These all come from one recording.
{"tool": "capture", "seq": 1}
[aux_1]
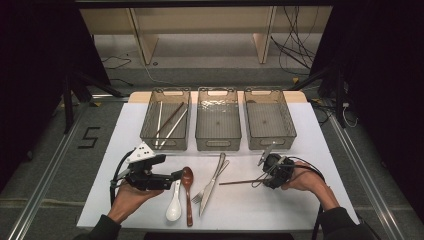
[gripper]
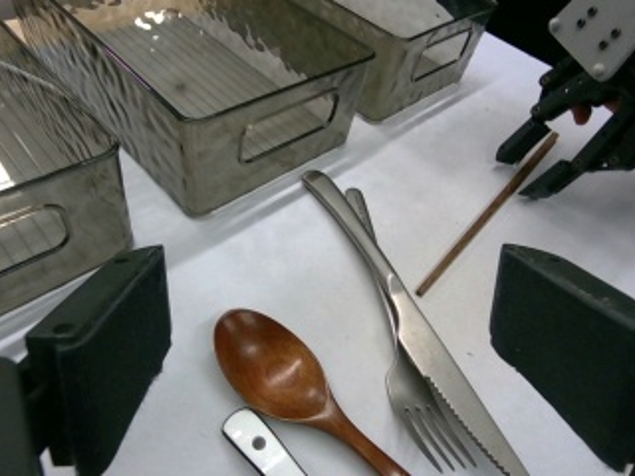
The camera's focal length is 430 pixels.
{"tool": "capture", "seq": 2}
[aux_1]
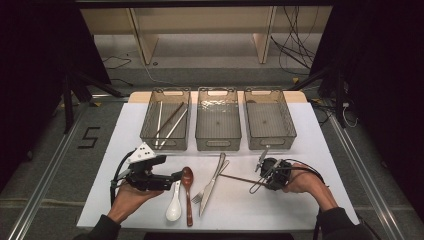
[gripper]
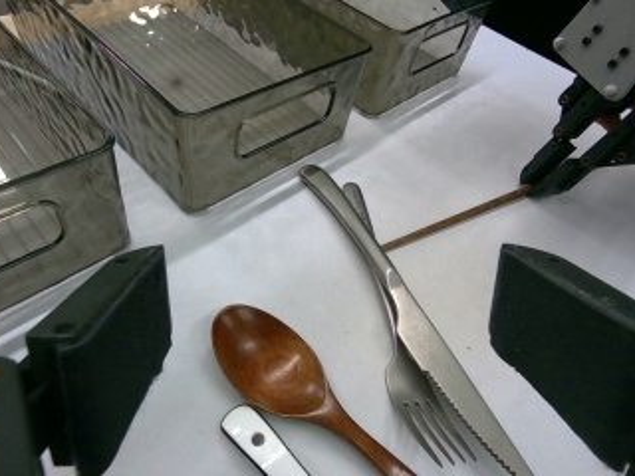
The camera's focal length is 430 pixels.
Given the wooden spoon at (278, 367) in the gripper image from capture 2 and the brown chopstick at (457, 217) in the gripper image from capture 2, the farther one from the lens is the brown chopstick.
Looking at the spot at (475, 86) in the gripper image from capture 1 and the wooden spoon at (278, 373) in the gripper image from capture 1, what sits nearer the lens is the wooden spoon at (278, 373) in the gripper image from capture 1.
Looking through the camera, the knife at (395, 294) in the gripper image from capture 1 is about twenty-five centimetres away.
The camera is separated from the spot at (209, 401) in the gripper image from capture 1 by twenty centimetres.
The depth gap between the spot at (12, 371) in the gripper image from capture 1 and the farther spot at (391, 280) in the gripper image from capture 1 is twenty centimetres.
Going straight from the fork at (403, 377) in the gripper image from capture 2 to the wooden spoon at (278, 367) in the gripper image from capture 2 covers seven centimetres.
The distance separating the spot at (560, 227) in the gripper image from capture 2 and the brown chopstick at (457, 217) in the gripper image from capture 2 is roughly eight centimetres.
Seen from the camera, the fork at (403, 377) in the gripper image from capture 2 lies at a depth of twenty-three centimetres.
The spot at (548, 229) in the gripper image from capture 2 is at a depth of thirty-three centimetres.
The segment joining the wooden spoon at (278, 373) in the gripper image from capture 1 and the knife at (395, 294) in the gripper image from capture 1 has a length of nine centimetres.
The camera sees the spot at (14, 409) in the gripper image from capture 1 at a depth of five centimetres.
